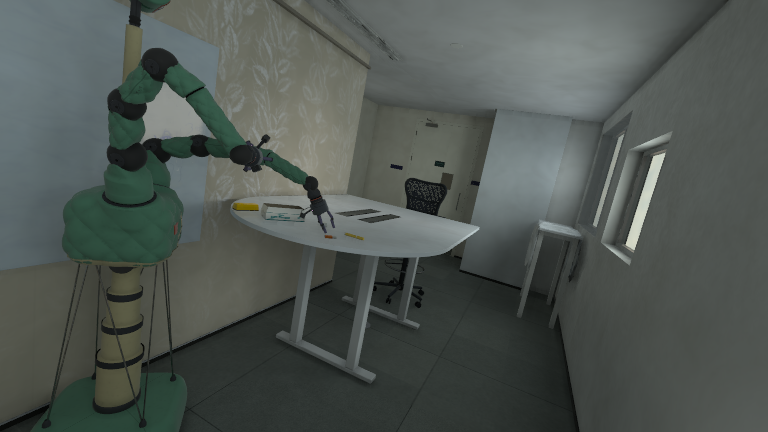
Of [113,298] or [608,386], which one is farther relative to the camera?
[608,386]

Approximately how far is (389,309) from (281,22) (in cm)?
271.1

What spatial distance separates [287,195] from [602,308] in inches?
100.71

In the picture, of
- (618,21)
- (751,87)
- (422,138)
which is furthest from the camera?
(422,138)

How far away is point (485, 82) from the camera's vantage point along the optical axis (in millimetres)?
3732

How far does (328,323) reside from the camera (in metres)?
2.964

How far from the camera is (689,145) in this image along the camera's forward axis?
5.325 feet

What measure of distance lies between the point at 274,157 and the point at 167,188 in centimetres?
47.7

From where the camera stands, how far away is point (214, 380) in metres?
2.036

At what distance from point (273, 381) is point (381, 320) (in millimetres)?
1280

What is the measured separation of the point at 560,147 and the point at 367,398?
13.629 feet

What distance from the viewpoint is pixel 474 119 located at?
19.324ft

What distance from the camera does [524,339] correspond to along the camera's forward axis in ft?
11.108

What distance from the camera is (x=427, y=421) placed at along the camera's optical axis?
2035 millimetres

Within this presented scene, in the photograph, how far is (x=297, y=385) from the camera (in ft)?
6.983

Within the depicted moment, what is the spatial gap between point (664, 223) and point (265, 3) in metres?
2.679

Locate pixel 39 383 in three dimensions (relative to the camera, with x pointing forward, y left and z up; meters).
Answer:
(1.586, 1.635, -0.795)

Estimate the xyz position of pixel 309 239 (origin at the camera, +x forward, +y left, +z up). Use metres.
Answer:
(1.630, 0.363, -0.115)

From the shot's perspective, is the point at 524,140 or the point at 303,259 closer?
the point at 303,259

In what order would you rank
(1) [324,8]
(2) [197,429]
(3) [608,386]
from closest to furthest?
1. (2) [197,429]
2. (3) [608,386]
3. (1) [324,8]

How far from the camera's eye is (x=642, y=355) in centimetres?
153.4

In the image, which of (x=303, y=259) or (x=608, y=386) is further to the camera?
(x=303, y=259)

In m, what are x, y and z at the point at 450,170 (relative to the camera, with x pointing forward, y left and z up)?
(6.124, -1.219, 0.834)
